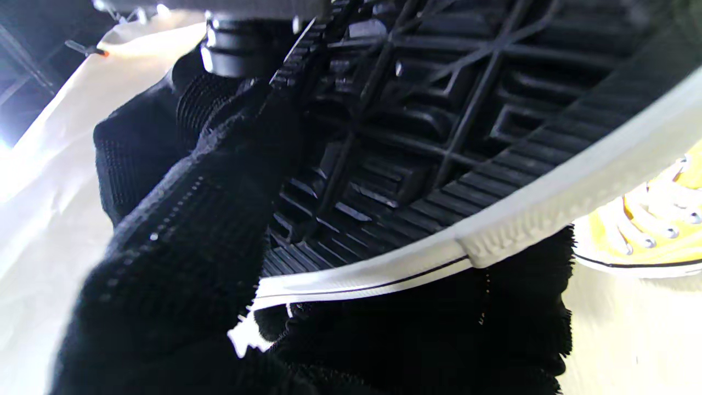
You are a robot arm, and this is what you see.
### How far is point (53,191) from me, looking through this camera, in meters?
Approximately 0.586 meters

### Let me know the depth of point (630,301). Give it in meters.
Approximately 0.230 meters

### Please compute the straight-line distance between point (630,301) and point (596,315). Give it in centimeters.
Approximately 4.3 centimeters

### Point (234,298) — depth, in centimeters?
Approximately 6.6 centimeters

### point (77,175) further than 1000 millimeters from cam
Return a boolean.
False

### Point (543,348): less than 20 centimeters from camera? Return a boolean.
True

